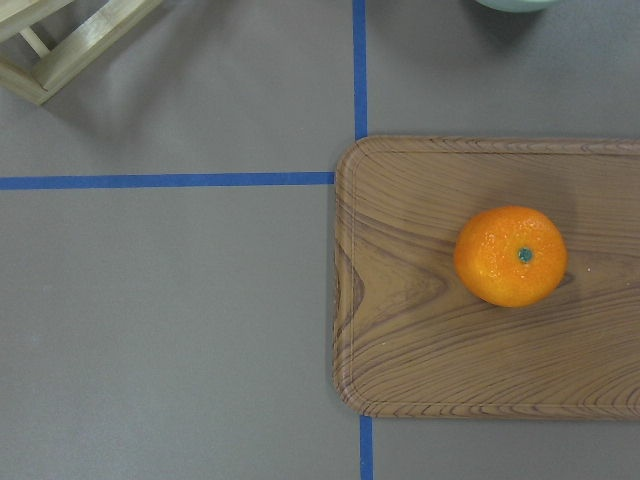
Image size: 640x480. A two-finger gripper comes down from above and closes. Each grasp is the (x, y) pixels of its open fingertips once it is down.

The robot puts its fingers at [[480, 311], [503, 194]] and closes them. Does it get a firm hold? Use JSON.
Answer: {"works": true}

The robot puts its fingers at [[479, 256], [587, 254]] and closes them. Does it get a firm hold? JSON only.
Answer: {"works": false, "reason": "finger_hits_object"}

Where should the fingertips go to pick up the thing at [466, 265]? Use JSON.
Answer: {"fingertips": [[499, 318], [504, 192]]}

